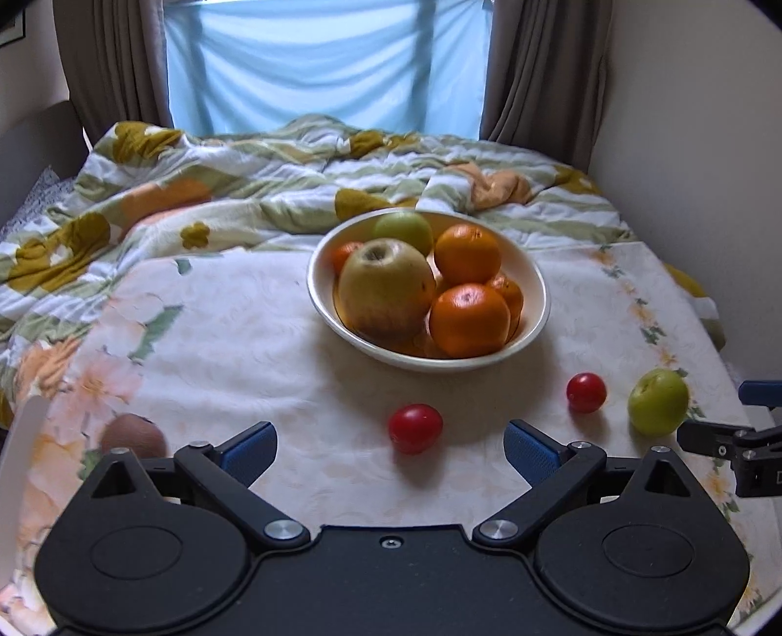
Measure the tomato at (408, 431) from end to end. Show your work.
Real span ~ 3.3 cm
Opposite edges: (391, 440), (440, 415)
Span in the image = sqrt((440 - 391)**2 + (440 - 415)**2) = 55 px
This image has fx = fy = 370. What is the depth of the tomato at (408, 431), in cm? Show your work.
Distance from the camera = focal length * real span / span in the image = 370 * 3.3 / 55 = 22.2 cm
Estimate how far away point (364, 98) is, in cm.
118.9
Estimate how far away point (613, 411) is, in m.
0.240
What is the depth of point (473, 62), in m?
1.087
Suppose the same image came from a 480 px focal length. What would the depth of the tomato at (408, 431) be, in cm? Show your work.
Distance from the camera = focal length * real span / span in the image = 480 * 3.3 / 55 = 28.8 cm
